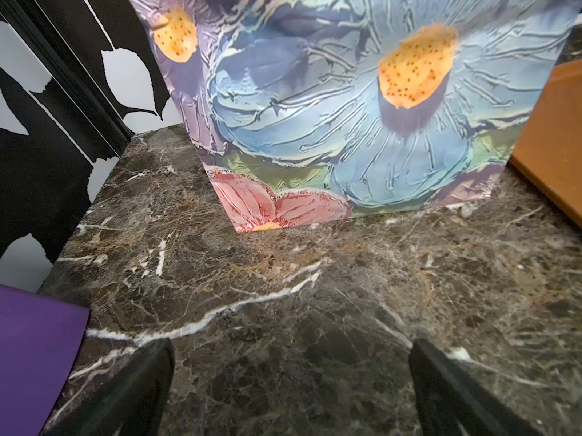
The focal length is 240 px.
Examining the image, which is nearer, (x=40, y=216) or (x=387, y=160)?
(x=387, y=160)

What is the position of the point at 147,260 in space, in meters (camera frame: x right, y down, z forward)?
(-0.137, 0.038, 0.230)

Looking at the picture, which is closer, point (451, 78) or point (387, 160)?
point (451, 78)

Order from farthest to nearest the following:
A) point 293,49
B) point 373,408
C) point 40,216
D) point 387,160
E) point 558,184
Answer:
point 40,216 > point 558,184 > point 387,160 > point 373,408 > point 293,49

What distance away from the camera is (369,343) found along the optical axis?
0.500ft

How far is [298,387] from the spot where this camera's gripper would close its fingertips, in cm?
6.7

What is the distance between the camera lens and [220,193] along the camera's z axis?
19.0 cm

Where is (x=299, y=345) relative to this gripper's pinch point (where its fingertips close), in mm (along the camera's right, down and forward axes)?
(7, 29, 63)

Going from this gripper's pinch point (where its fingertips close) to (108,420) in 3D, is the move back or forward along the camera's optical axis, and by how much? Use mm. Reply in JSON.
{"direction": "back", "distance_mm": 32}

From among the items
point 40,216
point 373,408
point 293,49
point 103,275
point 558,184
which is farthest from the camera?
point 40,216

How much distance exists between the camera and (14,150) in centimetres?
28.1

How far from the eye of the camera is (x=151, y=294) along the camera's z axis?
0.676 feet

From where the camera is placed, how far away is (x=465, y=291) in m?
0.160

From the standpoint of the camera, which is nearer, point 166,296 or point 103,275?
point 166,296

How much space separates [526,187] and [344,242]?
148 mm

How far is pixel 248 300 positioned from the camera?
0.609 feet

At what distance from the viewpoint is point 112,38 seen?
1.097 ft

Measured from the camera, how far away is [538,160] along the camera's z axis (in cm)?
20.4

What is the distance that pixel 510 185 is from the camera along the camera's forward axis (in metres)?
0.201

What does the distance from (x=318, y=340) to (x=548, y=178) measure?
201 mm

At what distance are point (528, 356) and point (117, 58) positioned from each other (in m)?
0.529

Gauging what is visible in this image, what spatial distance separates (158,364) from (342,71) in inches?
5.56

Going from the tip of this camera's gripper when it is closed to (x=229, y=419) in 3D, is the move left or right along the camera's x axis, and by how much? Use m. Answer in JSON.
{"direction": "left", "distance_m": 0.033}

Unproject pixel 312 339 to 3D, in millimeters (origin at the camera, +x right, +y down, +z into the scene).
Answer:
(14, 73, 160)

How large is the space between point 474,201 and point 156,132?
0.436 metres

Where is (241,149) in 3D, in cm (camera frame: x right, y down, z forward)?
(-3.2, -4.1, 15.2)

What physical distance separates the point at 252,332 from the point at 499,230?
0.188 meters
